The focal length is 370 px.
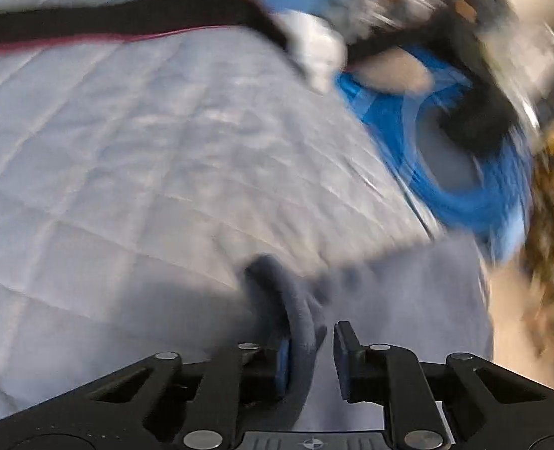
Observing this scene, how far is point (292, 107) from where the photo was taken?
38.7 centimetres

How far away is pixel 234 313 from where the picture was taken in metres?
0.214

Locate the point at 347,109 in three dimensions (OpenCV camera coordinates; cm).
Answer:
(9.9, -16.8, 51.6)

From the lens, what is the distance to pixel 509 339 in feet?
6.404

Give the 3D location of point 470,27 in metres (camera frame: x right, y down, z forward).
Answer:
(0.389, -0.419, 0.619)

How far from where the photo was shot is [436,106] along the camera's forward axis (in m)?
0.579

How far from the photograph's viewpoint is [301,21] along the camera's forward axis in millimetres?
425

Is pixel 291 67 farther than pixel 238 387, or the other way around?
pixel 291 67

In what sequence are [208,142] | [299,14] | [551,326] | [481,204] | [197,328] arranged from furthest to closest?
[551,326] > [481,204] > [299,14] > [208,142] > [197,328]

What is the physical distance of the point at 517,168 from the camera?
1.899ft

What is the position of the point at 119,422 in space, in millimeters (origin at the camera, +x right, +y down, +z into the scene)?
(-32, 38, 61)

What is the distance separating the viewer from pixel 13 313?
13.0 centimetres

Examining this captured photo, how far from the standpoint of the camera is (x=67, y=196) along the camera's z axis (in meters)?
0.180

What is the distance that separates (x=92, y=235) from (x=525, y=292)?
335.7 centimetres

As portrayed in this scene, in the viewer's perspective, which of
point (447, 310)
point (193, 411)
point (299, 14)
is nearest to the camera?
point (193, 411)

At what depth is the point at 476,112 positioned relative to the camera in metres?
0.552

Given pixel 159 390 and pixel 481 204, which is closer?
pixel 159 390

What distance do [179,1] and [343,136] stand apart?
256mm

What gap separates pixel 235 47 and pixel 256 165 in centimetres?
14.8

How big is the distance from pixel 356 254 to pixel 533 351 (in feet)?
8.462

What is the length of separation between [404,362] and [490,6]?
3.788ft

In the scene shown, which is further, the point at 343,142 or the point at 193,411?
the point at 343,142

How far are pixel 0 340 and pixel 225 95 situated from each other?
0.269m
